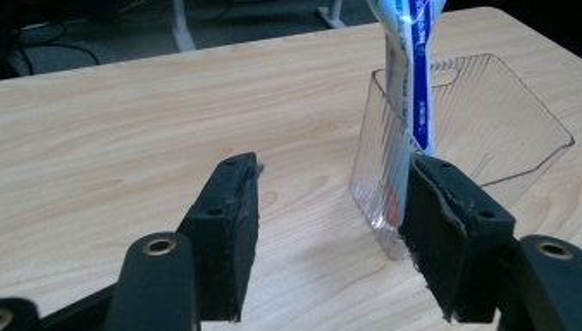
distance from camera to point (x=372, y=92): 246 mm.
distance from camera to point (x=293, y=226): 300 mm.
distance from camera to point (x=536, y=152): 259 mm.
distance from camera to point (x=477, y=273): 73 mm.
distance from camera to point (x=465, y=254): 72 mm.
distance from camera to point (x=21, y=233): 275 mm.
